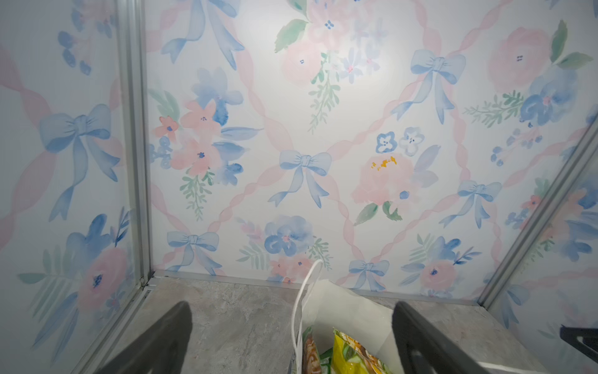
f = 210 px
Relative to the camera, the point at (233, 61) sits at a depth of 47.3 centimeters.
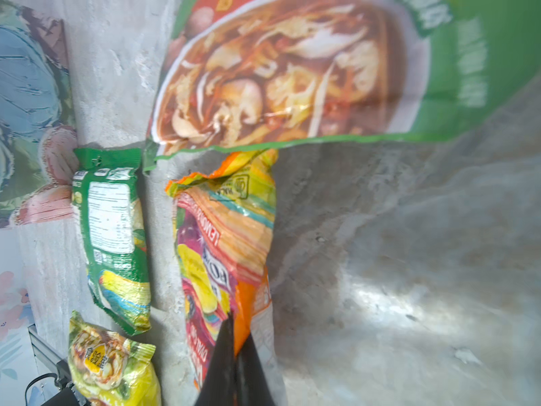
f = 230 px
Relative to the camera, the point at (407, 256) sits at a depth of 11.8 centimeters.
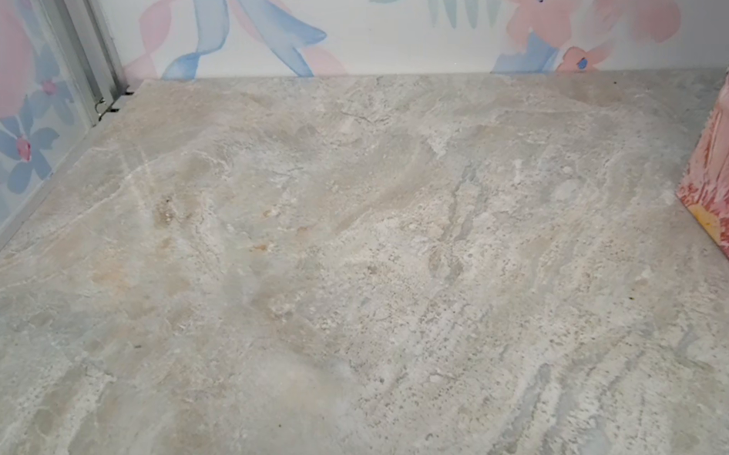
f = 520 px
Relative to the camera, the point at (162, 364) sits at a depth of 23.1 centimeters.
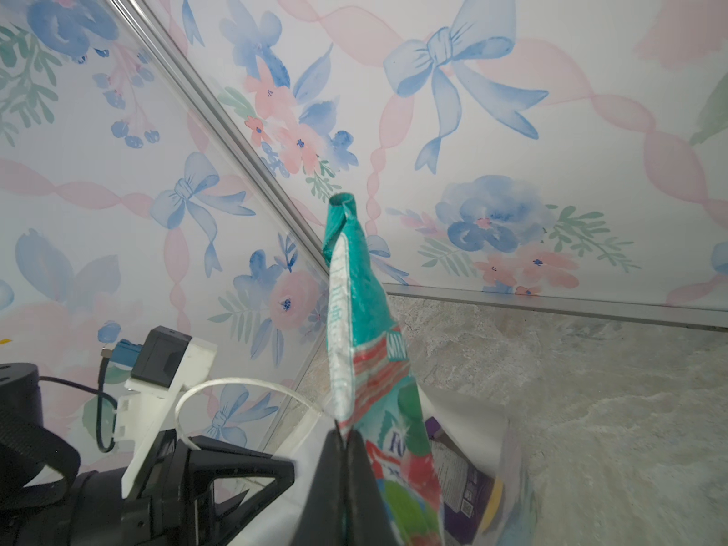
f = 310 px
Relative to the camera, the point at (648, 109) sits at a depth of 30.0 centimeters.
